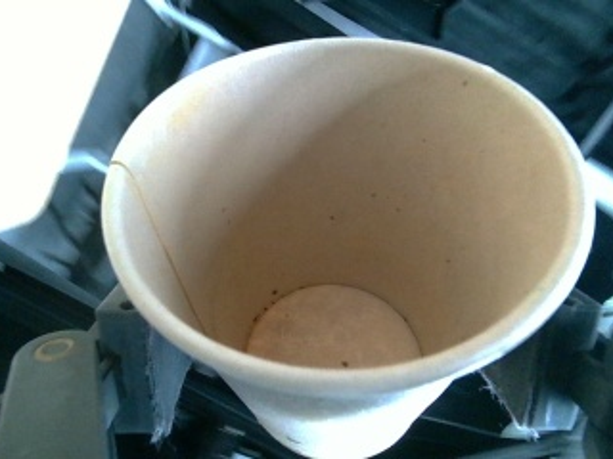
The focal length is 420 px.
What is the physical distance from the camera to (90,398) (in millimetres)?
55

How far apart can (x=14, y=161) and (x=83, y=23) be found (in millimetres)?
140

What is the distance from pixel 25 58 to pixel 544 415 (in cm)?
39.1

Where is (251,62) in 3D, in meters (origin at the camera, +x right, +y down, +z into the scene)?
(-0.012, -0.035, 0.087)

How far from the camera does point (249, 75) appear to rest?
88 millimetres

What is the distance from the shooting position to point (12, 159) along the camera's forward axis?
1.199ft

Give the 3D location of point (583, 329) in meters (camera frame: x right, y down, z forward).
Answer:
(0.045, 0.017, 0.070)

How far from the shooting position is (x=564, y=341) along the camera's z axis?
0.232 feet

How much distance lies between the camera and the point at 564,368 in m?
0.07

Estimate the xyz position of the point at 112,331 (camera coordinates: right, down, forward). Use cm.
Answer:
(-3.2, 1.7, 6.6)

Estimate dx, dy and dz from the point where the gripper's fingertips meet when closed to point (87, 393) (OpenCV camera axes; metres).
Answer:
(-0.034, 0.014, -0.057)

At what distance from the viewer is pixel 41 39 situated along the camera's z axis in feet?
1.04

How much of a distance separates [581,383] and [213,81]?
0.09 meters

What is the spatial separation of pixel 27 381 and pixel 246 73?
2.69 inches

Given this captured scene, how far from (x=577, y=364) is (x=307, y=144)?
73 mm

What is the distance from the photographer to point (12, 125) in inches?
13.43

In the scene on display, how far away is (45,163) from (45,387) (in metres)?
0.45

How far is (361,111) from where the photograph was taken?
0.10 m

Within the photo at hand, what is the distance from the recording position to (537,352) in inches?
2.86
